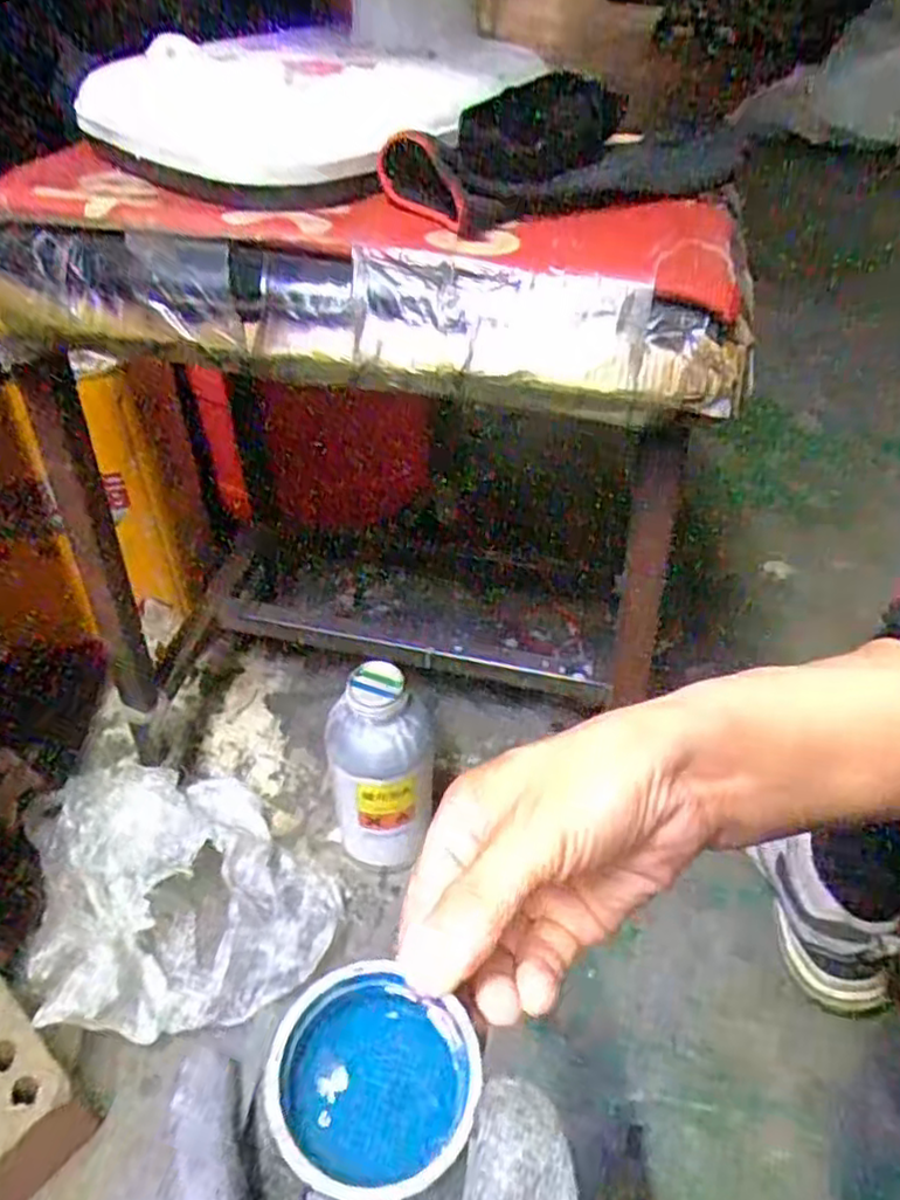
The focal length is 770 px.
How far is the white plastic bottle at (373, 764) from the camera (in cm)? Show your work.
Opposite edges: (379, 660), (379, 868)
Physical size ≈ 17.5 cm
Apparent size = 868 - 660 = 208 px
Distance from the camera = focal length * physical size / apparent size = 770 * 17.5 / 208 = 64.8 cm
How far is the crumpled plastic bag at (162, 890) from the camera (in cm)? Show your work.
Opposite edges: (42, 912), (342, 912)
Physical size ≈ 24.8 cm
Apparent size = 342 - 42 = 300 px
Distance from the camera = focal length * physical size / apparent size = 770 * 24.8 / 300 = 63.7 cm
